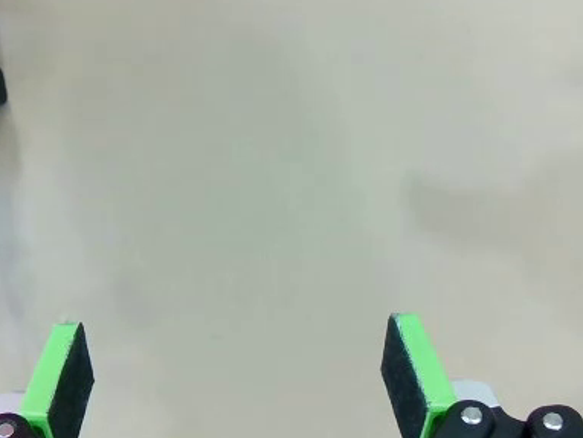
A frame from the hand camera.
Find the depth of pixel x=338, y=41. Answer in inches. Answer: 16.2 inches
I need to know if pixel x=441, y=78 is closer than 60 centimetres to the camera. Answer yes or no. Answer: Yes
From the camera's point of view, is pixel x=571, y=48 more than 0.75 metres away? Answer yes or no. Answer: No
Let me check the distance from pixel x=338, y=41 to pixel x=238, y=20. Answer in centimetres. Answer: 8.7 centimetres
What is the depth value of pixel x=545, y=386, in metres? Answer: 0.391 metres
